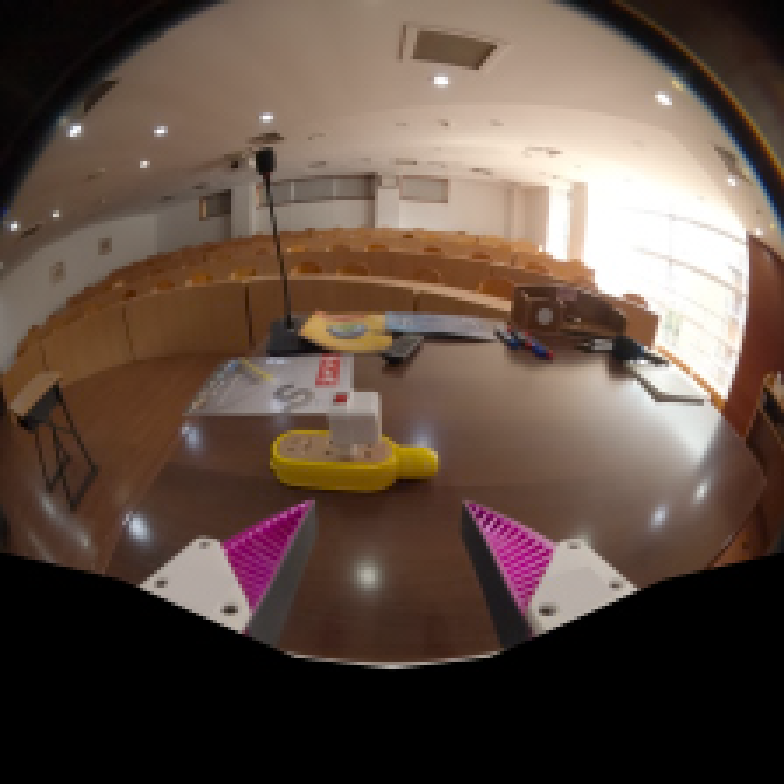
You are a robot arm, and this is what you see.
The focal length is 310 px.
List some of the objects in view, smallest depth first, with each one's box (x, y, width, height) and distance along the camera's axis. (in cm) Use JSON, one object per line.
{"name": "yellow power strip", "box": [270, 430, 168, 64], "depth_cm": 30.2}
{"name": "black remote control", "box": [382, 332, 42, 32], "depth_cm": 61.5}
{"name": "black gooseneck microphone", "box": [256, 147, 62, 210], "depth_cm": 63.1}
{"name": "black gooseneck microphone", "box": [612, 336, 56, 28], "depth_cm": 67.2}

